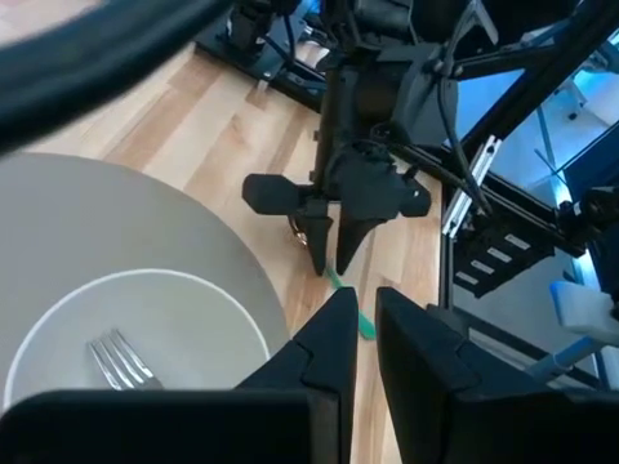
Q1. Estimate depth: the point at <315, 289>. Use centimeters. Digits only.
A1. 43.6

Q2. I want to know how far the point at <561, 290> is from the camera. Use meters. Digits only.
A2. 0.784

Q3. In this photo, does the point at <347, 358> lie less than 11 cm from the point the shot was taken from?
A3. yes

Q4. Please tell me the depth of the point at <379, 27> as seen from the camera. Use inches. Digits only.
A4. 12.6

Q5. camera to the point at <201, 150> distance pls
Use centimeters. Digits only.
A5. 48.2

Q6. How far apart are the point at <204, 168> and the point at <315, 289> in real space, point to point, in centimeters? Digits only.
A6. 18.2

